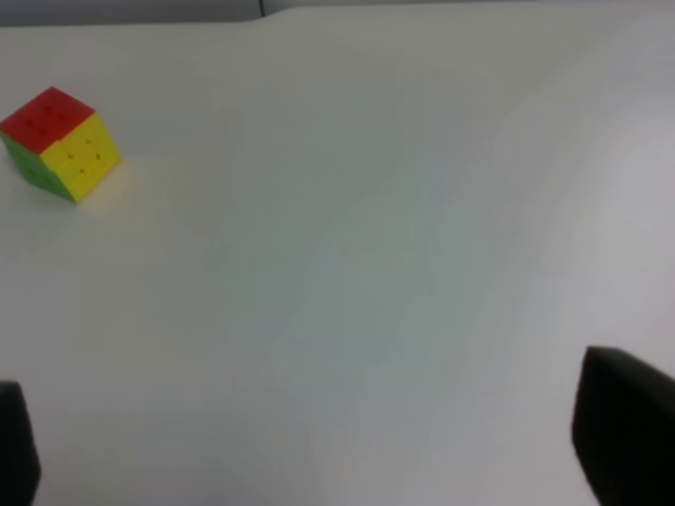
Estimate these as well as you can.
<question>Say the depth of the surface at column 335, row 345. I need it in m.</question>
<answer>around 0.410 meters</answer>
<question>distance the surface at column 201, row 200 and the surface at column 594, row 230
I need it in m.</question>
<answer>around 0.281 meters</answer>
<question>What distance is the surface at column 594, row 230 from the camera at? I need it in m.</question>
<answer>around 0.455 meters</answer>
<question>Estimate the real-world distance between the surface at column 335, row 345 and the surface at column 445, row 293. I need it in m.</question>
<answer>around 0.082 meters</answer>
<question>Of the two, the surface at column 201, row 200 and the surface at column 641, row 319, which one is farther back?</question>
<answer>the surface at column 201, row 200</answer>
